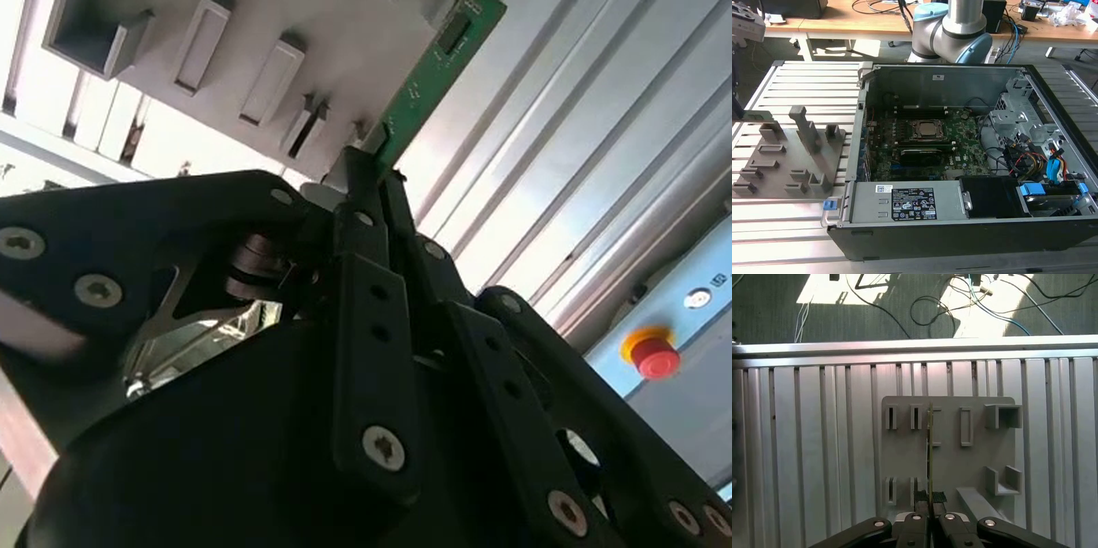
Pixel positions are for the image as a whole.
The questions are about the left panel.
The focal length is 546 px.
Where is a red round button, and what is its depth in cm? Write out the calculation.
Position in the image: (651, 355)
Edge pixels: (638, 343), (671, 375)
Apparent size = sqrt((671 - 638)**2 + (375 - 343)**2) = 46 px
Actual size ~ 3.1 cm
Distance from the camera = focal length * actual size / apparent size = 546 * 3.1 / 46 = 36.8 cm
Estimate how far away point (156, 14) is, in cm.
31.2
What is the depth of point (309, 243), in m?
0.117
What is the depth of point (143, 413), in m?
0.064
